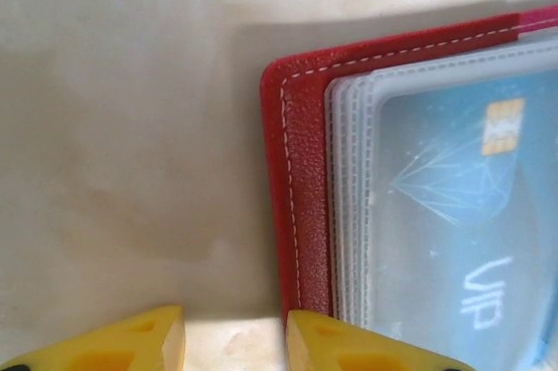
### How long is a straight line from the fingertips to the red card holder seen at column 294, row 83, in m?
0.057 m

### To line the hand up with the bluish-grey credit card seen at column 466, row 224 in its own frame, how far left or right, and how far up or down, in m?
right by 0.051 m; up by 0.025 m

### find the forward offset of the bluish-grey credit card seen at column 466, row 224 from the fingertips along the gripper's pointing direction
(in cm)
0.6 cm

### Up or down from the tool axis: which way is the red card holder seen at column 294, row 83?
up

